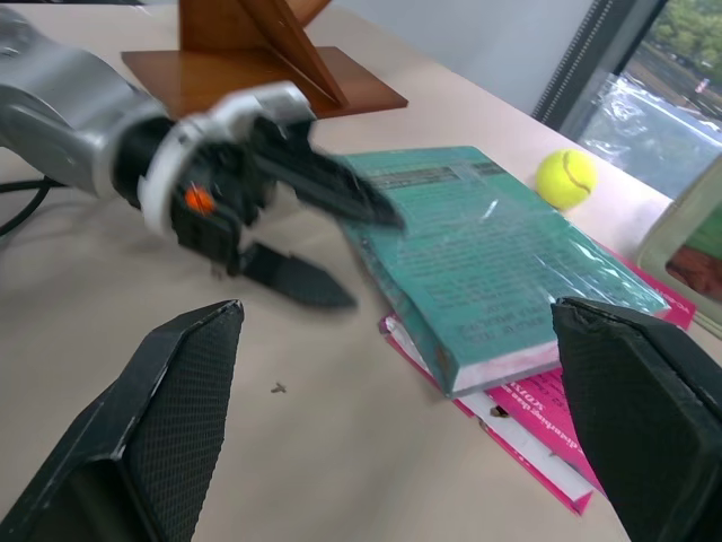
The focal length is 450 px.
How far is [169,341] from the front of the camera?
7.3 centimetres

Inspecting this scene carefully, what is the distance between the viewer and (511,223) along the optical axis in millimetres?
357

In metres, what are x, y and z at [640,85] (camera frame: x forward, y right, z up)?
(0.911, 0.599, 0.392)

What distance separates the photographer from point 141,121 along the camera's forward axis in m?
0.234

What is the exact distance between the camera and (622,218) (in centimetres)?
51.2

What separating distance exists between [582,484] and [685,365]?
0.733 ft

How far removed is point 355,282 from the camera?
0.319 m

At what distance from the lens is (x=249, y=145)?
231mm

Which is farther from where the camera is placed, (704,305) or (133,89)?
(704,305)

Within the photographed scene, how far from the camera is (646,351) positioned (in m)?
0.069

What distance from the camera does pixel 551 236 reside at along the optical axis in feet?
1.152

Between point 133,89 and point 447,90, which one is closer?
point 133,89

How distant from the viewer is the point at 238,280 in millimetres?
290

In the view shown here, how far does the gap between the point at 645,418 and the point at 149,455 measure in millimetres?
73

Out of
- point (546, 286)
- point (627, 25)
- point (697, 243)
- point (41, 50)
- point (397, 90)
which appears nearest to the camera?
point (41, 50)

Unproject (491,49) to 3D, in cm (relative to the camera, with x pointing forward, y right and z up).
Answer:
(85.8, 26.7, 43.8)

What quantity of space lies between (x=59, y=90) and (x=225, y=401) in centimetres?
20.5

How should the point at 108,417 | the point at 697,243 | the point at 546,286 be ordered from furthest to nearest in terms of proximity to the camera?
the point at 697,243
the point at 546,286
the point at 108,417

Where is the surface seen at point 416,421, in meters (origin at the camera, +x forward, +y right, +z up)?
(0.252, 0.035, -0.086)

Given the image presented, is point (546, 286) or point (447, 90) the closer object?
point (546, 286)

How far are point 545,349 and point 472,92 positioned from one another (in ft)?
1.900

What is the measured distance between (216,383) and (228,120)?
0.185 meters

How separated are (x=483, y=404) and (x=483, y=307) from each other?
6.0 centimetres
